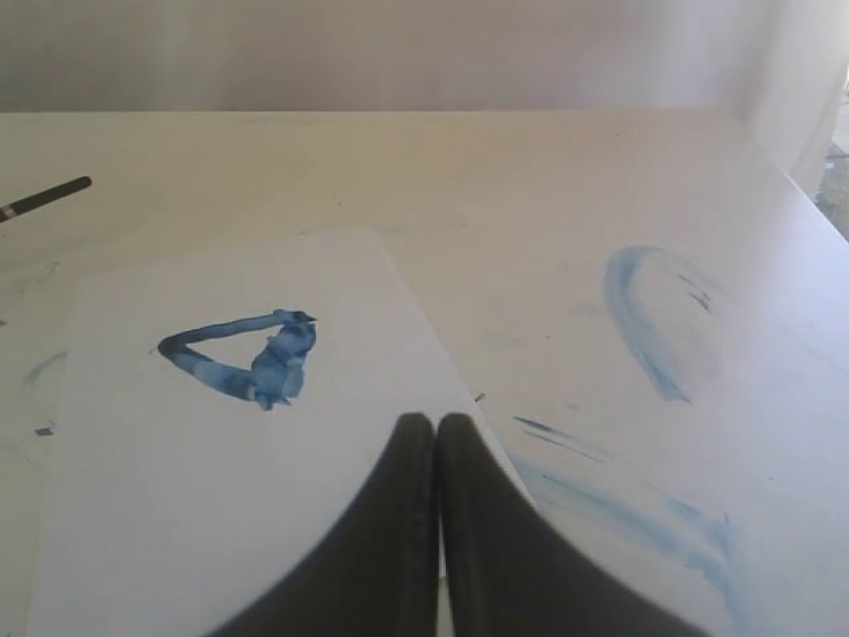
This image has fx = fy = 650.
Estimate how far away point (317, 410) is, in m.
0.351
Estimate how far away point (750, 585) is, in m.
0.267
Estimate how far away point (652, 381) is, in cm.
36.3
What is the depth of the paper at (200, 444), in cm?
32.5
